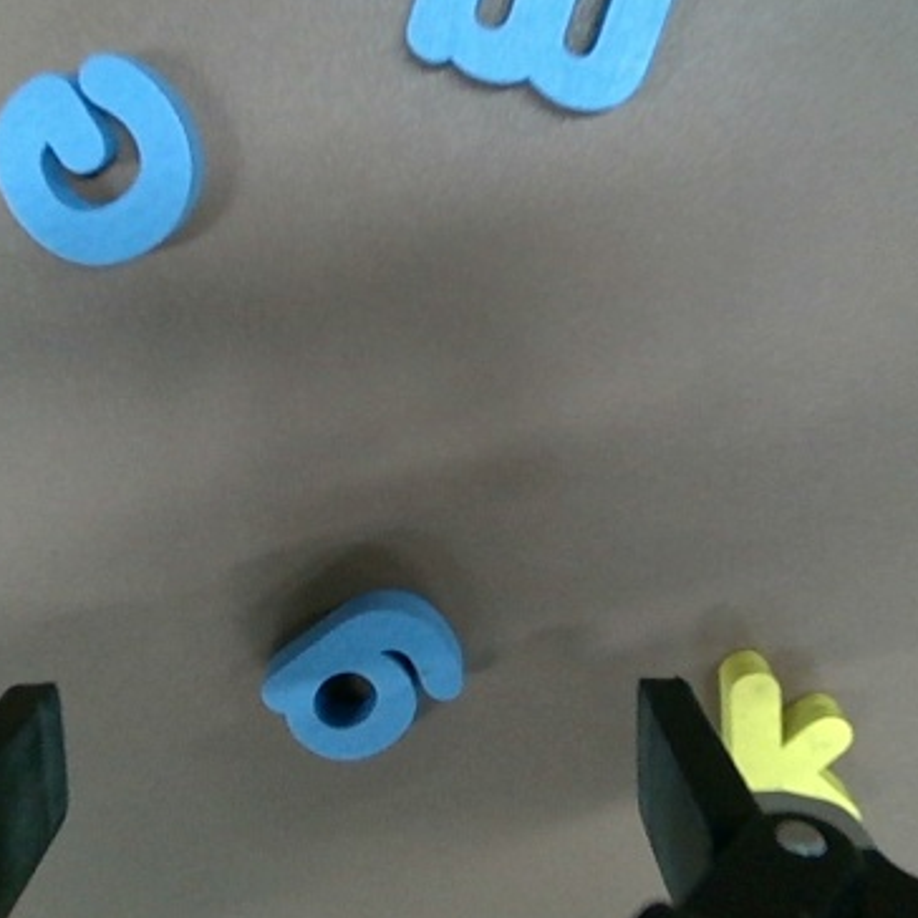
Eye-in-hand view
Swiping on a touchscreen showing this image from the blue round letter seen at <97, 157> straight over to the blue m-shaped letter seen at <543, 8>, would the swipe go left or right?
=> Right
Would a person facing the camera need to reach to their left to get the blue round letter seen at <97, 157>?
=> No
